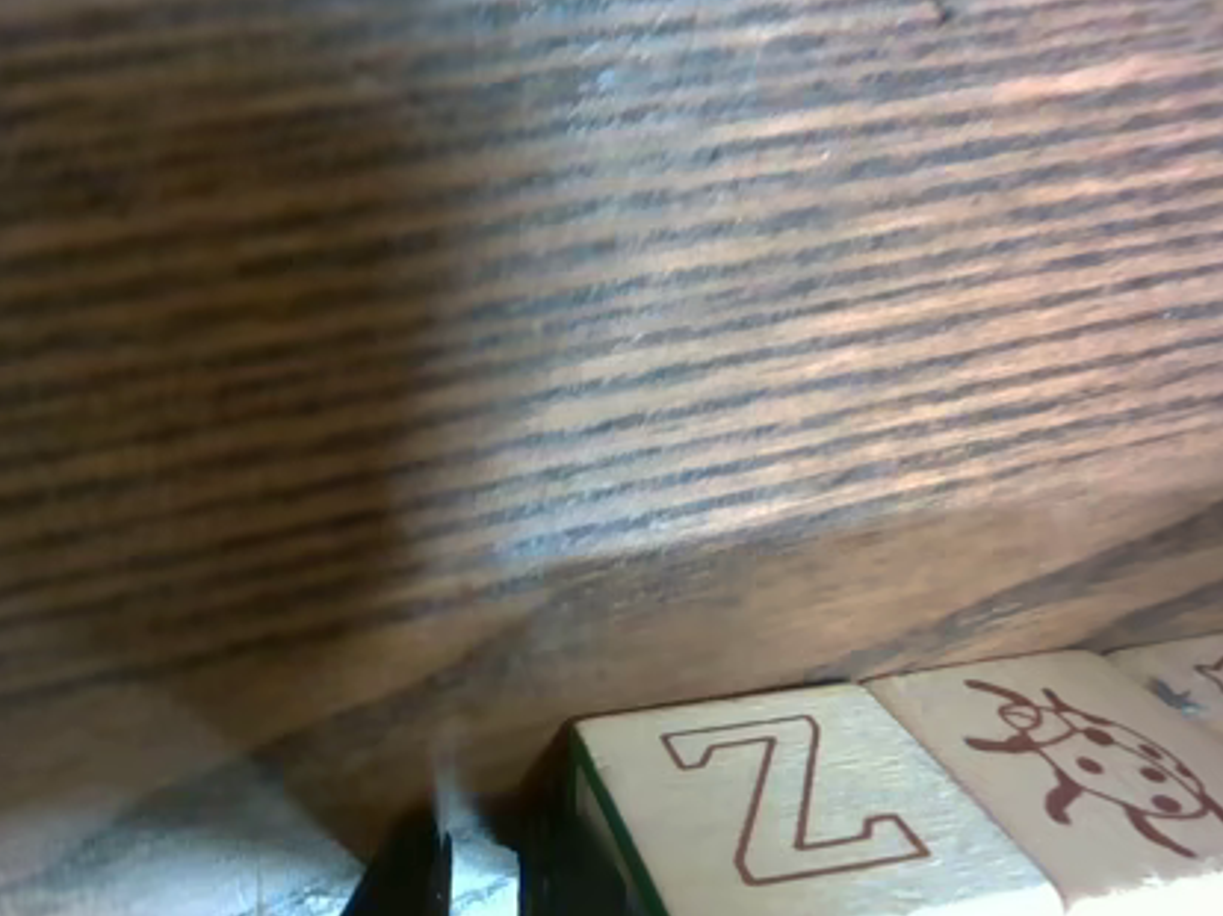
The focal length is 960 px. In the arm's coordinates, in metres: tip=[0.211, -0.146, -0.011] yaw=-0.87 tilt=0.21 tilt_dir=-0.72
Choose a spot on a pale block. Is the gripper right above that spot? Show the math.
Pale block: at (858, 908)
Where the gripper would land: (462, 846)
Gap right in the picture ~ 0.025 m
Gap up in the picture ~ 0.014 m, after correcting for the viewing angle (in raw pixels, the point is below the landing spot)
Picture right, in the arm's axes = (cos(yaw), sin(yaw)) = (cos(-0.87), sin(-0.87)) = (0.645, -0.764)
Picture up, in the arm's axes = (-sin(yaw), cos(yaw)) = (0.764, 0.645)
Move = gap right * picture right + gap up * picture up = 0.025 * (0.645, -0.764) + 0.014 * (0.764, 0.645) = (0.027, -0.010) m
New position = tip + move = (0.211, -0.146) + (0.027, -0.010) = (0.238, -0.156) m
Length of the move = sqrt(0.027**2 + (-0.010)**2) = 0.029 m
Lined up (within 0.02 m)? 0.029 >= 0.02, so no
